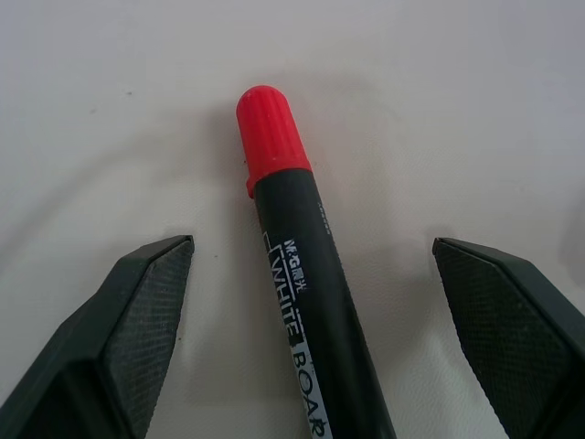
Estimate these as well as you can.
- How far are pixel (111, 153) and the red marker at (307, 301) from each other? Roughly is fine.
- 8 centimetres
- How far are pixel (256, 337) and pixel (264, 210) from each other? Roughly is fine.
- 3 centimetres
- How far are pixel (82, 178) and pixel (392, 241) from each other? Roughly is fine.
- 9 centimetres
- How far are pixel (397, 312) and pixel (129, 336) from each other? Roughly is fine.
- 7 centimetres
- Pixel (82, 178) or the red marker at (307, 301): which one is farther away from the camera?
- Pixel (82, 178)
